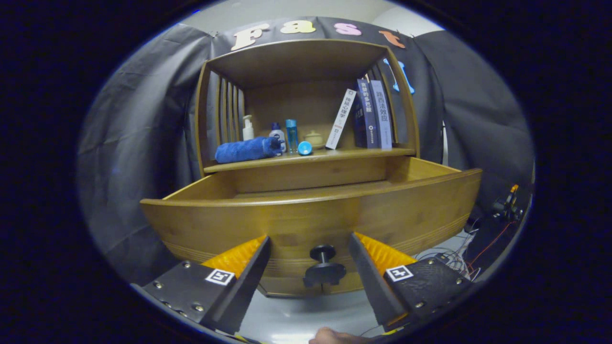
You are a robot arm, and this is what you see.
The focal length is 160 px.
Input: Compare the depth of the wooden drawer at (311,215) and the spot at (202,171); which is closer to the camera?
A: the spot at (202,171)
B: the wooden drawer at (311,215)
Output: B
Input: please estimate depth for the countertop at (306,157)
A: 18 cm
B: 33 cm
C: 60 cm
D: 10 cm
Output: B
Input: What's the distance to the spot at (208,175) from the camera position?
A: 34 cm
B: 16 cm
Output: A
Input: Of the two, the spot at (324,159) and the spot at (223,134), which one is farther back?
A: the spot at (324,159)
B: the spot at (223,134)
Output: B
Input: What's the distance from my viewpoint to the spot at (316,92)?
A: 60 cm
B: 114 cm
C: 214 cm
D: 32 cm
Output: A
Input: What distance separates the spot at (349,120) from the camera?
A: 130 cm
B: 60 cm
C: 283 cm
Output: B
